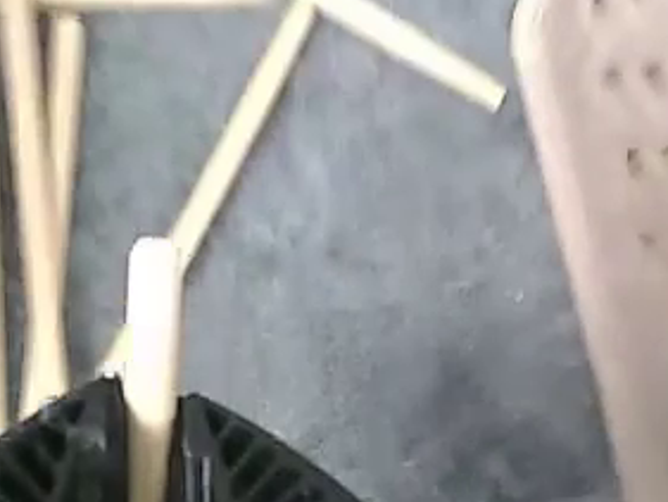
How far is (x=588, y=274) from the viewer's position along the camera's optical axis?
0.242 meters

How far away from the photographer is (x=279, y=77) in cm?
22.8

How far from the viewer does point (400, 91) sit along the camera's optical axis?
23.7cm

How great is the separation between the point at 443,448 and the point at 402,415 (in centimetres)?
1.2

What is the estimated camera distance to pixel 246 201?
0.759ft

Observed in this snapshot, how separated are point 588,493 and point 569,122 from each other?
0.279 feet

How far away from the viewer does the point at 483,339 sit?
0.802 ft

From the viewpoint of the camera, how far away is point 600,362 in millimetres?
247

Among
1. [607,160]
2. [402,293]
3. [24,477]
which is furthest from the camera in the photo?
[402,293]

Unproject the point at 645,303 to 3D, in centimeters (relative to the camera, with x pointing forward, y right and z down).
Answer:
(22.2, 6.2, 1.0)

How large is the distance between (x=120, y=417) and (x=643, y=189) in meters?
0.121

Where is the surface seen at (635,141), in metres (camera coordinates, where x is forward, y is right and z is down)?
(0.205, 0.055, -0.020)

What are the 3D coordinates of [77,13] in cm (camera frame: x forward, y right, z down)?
(22.1, -5.4, -5.0)

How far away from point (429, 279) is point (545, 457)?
49 mm

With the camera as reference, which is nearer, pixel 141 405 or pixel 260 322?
pixel 141 405

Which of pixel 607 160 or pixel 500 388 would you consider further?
pixel 500 388

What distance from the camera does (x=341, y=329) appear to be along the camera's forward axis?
238 millimetres

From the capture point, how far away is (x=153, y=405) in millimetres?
128

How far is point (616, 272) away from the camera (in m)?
0.230

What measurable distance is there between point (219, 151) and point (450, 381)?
73mm

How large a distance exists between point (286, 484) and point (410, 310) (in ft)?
0.425

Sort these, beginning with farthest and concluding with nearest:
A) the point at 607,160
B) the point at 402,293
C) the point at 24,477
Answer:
the point at 402,293
the point at 607,160
the point at 24,477
